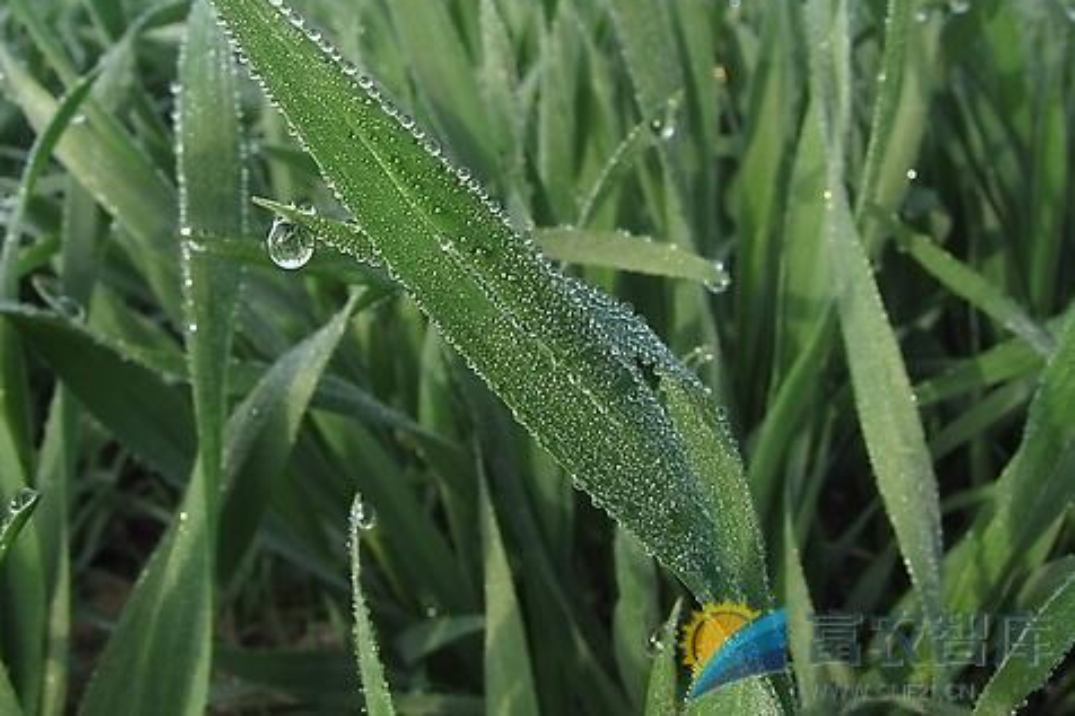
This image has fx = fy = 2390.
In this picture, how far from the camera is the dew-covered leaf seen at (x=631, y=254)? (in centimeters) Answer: It's roughly 30 centimeters from the lens.
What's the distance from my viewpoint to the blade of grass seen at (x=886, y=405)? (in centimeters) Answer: 29 centimeters or so.
